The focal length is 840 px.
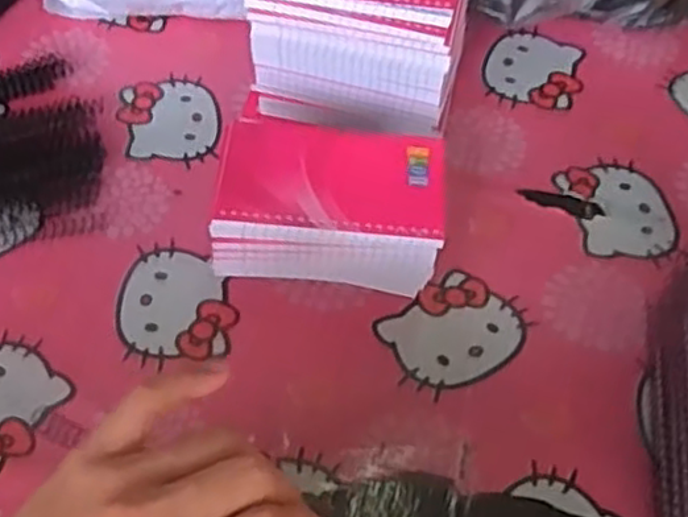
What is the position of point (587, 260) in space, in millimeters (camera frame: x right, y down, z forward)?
(158, 2, 562)

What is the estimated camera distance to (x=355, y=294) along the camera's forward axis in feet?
1.765

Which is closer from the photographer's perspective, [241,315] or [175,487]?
[175,487]

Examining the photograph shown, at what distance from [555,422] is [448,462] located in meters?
0.071

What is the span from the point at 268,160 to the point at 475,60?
245 millimetres

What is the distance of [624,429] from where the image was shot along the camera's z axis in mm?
496

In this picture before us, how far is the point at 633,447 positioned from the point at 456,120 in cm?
26.3

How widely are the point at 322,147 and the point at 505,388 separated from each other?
181 mm

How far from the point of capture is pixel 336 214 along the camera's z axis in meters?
0.481

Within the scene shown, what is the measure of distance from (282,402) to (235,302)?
7.6 cm

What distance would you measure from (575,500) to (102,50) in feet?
1.561

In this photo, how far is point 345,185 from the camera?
1.623 ft

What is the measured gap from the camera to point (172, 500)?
279 millimetres

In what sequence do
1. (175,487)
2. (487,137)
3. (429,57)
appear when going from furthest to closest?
(487,137)
(429,57)
(175,487)

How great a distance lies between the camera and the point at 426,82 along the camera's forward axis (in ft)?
1.845

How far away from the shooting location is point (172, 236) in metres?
0.554

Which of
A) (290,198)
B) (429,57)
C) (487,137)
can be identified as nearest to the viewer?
(290,198)

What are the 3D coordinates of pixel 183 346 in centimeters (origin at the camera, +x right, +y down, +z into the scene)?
(-9.8, 5.3, 50.7)

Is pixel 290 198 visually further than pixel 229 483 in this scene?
Yes

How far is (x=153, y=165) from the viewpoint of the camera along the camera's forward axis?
0.590 meters

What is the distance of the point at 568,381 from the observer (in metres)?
0.511

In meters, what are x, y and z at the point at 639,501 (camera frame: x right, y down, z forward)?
(0.161, 0.133, 0.467)
